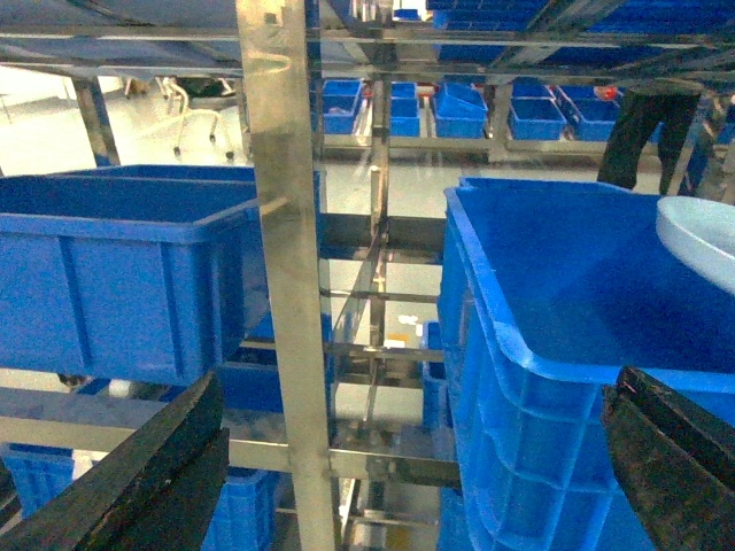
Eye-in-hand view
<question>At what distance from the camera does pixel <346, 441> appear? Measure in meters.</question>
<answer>Maybe 0.42 m.</answer>
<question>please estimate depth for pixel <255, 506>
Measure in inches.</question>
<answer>Looks like 27 in.</answer>
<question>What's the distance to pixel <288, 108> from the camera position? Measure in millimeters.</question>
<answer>271 mm, roughly.</answer>
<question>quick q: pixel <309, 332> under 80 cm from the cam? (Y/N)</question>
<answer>Y</answer>
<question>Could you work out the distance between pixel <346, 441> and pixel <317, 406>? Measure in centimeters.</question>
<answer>The distance is about 6 cm.</answer>
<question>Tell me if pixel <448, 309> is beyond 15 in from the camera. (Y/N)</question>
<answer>Y</answer>
